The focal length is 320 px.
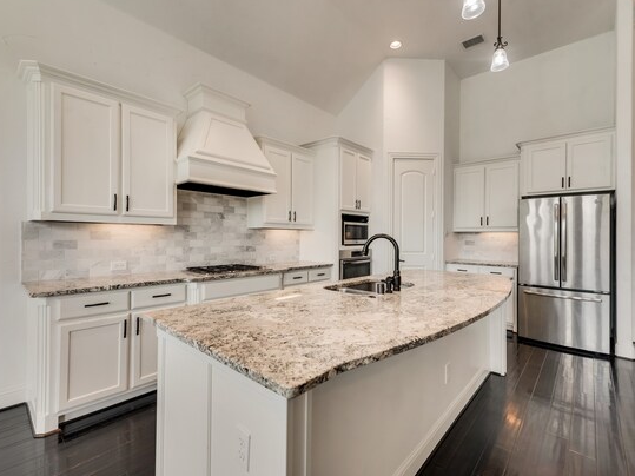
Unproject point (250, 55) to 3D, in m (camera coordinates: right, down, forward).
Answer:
(-0.79, -2.13, 3.71)

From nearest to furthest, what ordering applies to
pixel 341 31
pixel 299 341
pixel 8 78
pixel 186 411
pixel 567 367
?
pixel 299 341 → pixel 186 411 → pixel 8 78 → pixel 567 367 → pixel 341 31

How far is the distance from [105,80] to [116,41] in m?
0.39

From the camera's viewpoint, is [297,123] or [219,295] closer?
[219,295]

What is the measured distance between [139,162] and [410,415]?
2.72m

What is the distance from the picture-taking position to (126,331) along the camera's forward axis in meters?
2.34

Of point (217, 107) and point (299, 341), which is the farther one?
point (217, 107)

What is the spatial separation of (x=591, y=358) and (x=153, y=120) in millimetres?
4890

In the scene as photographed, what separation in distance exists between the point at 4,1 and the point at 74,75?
2.59 feet

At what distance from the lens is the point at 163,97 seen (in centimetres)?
316

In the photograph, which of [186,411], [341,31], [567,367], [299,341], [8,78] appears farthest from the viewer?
[341,31]

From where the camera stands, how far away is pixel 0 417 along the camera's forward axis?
7.31 ft

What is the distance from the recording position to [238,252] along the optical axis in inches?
148

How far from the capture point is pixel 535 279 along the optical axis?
3.73 meters

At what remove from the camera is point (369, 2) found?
11.7 ft

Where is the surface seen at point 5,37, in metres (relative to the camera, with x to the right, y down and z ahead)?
(-2.29, -1.47, 2.36)

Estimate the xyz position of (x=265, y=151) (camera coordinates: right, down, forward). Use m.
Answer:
(-0.61, -1.01, 3.69)

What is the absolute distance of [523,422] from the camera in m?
2.12

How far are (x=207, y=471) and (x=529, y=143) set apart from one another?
183 inches

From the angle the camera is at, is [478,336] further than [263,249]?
No

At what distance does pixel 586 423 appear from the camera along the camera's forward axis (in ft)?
6.85

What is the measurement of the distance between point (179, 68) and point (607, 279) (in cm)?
502

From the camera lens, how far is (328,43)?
13.0 feet
